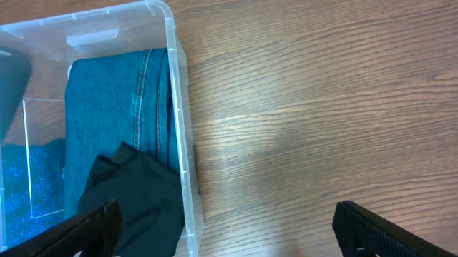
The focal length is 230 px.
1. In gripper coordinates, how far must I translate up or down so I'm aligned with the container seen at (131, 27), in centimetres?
The up/down move of the end effector in its own frame that lines it up with the container seen at (131, 27) is 6.5 centimetres up.
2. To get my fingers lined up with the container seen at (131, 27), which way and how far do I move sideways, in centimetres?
Maybe 14.4 centimetres to the left.
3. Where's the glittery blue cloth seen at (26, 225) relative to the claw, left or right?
I'm going with left.
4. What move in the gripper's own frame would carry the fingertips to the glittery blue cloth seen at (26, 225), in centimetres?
The gripper should go 30.1 centimetres to the left, 20.6 centimetres down and 17.7 centimetres forward.
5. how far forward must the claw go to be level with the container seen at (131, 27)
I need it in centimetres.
The container seen at (131, 27) is 30.1 centimetres ahead.
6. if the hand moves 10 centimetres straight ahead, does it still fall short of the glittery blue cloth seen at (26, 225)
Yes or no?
yes
